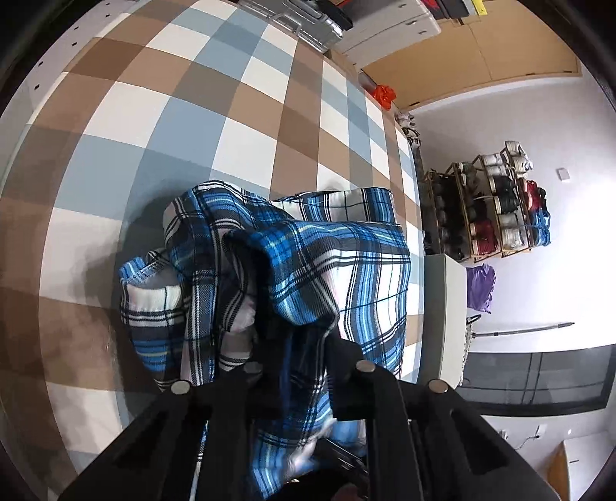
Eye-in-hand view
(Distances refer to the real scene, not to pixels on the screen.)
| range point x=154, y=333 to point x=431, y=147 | 234.3 cm |
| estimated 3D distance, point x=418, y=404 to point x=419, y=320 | 41.6 cm |
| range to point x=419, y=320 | 42.8 cm |
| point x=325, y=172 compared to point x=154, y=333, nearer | Point x=154, y=333 |
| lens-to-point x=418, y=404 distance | 6.3 cm |
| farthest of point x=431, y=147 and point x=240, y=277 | Point x=431, y=147 |
